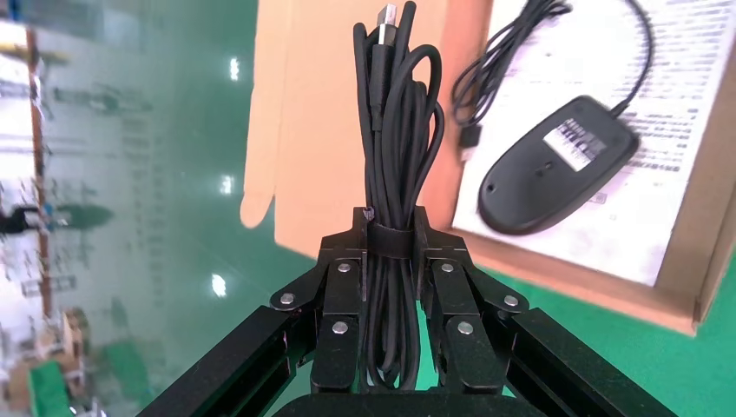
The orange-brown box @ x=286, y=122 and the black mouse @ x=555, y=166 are 0.277 meters apart.
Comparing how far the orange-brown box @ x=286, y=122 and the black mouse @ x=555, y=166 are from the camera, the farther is the orange-brown box.
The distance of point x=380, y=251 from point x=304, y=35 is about 0.317 meters.
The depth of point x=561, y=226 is 0.260 meters.
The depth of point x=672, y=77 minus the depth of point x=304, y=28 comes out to -0.174 meters.
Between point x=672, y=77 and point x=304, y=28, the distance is 0.317 meters.
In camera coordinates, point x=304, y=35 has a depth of 0.388 meters.
